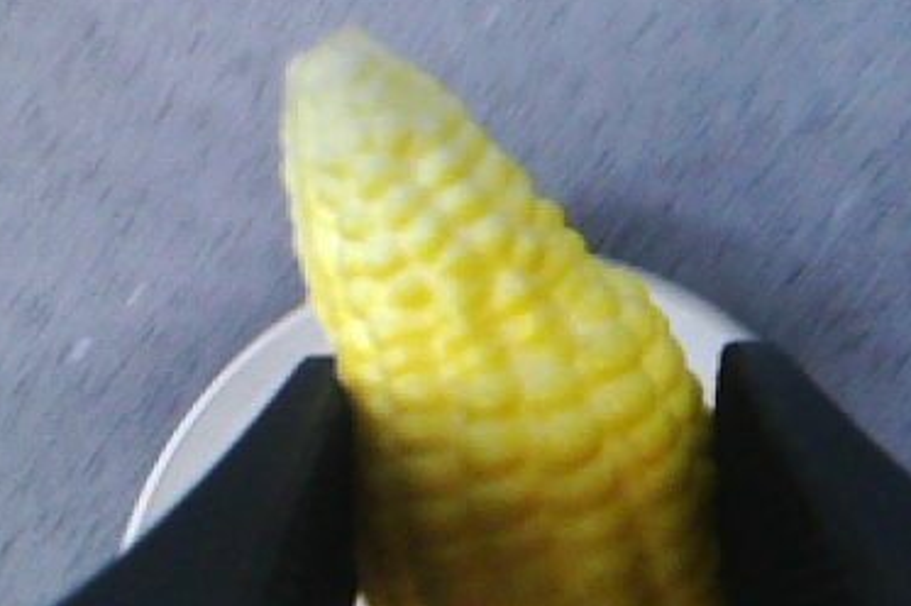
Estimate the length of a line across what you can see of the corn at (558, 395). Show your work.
Actual span ≈ 3.1 cm
Endpoints: (358, 435), (687, 370)
Span in pixels = √((687 - 358)² + (435 - 370)²) = 335 px
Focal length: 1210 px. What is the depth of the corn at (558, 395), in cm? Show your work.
Distance = focal length × actual span / span in pixels = 1210 × 3.1 / 335 = 11.2 cm
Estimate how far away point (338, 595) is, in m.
0.102
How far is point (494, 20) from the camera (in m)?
0.375
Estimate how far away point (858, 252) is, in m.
0.347
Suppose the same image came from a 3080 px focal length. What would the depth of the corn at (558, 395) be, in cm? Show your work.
Distance = focal length × actual span / span in pixels = 3080 × 3.1 / 335 = 28.5 cm
